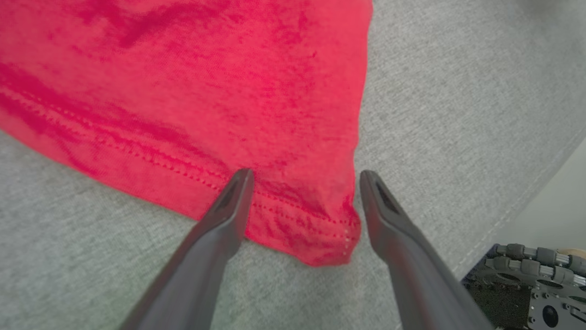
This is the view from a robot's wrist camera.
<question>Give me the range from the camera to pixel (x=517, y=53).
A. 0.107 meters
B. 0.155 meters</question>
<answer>B. 0.155 meters</answer>
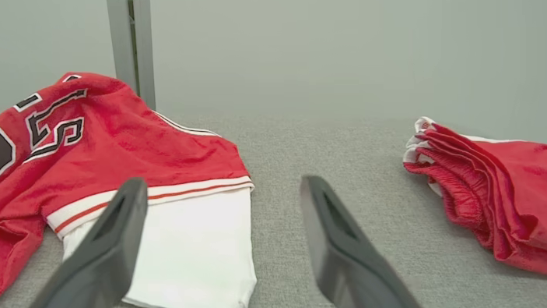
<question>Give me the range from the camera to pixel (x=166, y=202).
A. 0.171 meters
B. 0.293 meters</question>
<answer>B. 0.293 meters</answer>
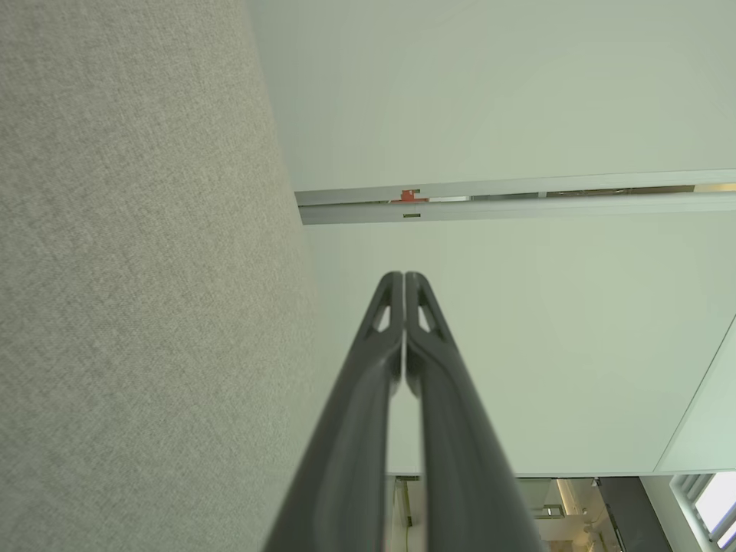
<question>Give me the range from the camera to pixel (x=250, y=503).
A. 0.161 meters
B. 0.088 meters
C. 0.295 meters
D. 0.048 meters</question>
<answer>C. 0.295 meters</answer>
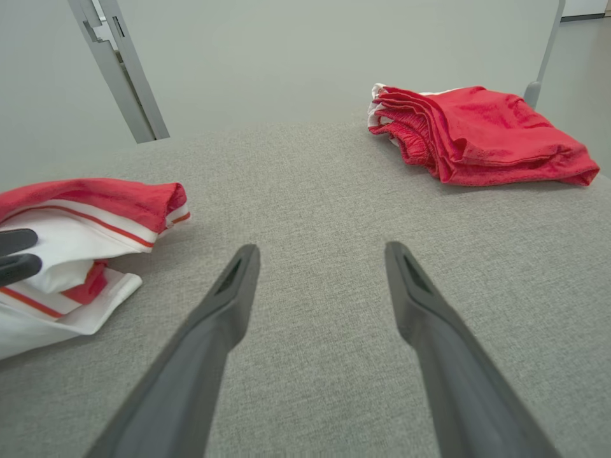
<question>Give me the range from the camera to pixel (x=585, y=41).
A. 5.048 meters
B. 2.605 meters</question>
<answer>B. 2.605 meters</answer>
